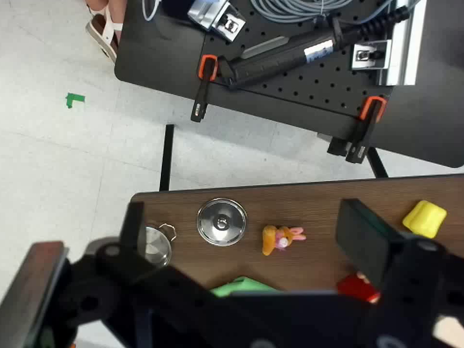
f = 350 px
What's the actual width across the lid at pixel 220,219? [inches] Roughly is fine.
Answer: 4 inches
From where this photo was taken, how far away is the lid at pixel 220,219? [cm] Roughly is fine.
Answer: 69 centimeters
